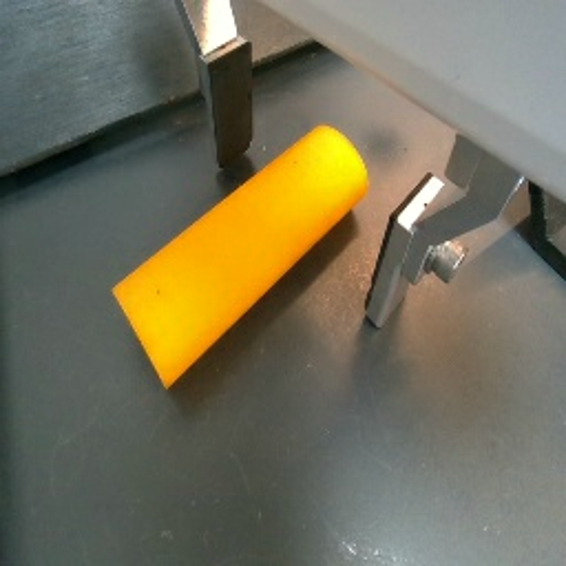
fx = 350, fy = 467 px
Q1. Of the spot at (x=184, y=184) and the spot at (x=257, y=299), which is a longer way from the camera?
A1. The spot at (x=184, y=184) is further.

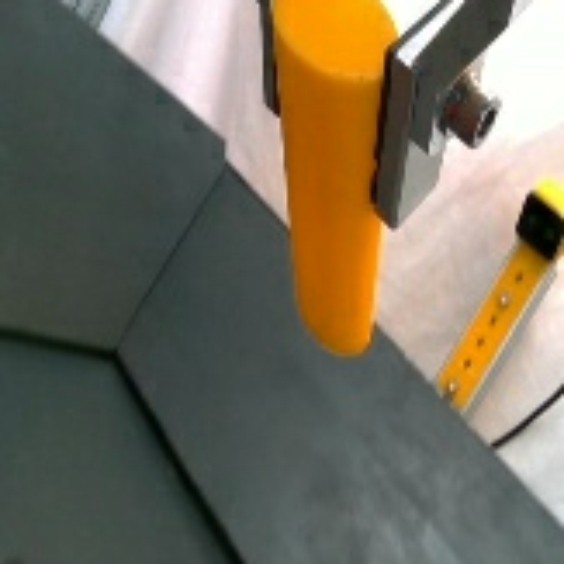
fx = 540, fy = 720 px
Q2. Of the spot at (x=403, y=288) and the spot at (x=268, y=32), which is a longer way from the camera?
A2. The spot at (x=403, y=288) is further.

